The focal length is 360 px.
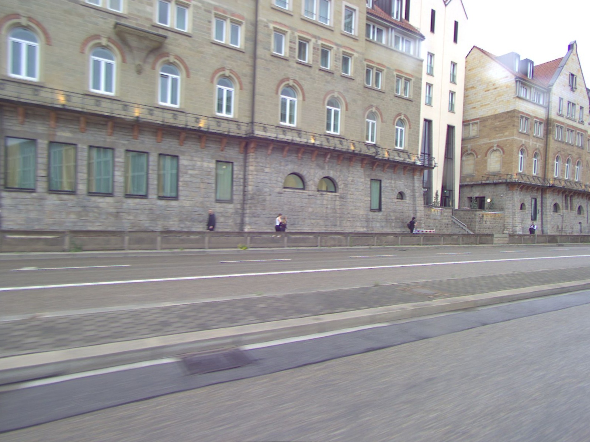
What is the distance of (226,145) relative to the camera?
21104mm

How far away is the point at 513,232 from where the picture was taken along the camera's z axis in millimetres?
37655

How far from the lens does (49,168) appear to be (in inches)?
648

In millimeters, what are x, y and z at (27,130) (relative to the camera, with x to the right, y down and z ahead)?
(-12054, -3906, 15892)

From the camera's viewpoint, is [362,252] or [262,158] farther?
[262,158]

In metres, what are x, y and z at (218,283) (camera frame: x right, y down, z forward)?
(-1.68, 1.31, 7.89)

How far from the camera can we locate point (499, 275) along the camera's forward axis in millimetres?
9827

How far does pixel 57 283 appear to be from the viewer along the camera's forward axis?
7153mm

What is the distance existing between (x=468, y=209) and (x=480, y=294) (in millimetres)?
31863

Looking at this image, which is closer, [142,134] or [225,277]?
[225,277]

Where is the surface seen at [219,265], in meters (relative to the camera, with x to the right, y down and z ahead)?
(-2.31, 1.29, 10.91)

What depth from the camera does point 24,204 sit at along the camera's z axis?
15804 millimetres

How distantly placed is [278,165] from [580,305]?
17.2 m

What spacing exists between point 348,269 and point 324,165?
47.1ft

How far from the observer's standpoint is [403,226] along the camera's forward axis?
29315mm

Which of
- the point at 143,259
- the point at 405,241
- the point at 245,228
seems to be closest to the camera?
the point at 143,259

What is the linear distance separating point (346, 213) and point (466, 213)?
17300mm

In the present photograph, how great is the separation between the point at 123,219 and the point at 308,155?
38.7ft

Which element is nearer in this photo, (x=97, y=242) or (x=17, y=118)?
(x=97, y=242)

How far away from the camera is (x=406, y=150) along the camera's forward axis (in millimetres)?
29687

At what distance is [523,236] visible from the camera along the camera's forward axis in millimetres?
31964

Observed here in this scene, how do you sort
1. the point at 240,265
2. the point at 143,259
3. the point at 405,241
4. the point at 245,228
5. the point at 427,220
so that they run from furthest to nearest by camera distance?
the point at 427,220 > the point at 405,241 > the point at 245,228 > the point at 143,259 > the point at 240,265

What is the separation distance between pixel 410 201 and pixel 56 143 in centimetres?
2441
